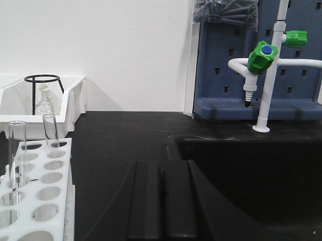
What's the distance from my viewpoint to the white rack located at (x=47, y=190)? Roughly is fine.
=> about 264 millimeters
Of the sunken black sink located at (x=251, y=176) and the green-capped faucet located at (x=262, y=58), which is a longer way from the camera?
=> the sunken black sink
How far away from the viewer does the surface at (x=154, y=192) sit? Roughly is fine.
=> about 90 millimeters
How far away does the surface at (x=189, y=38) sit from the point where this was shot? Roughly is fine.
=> about 740 millimeters
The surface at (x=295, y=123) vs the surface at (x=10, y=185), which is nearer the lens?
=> the surface at (x=10, y=185)
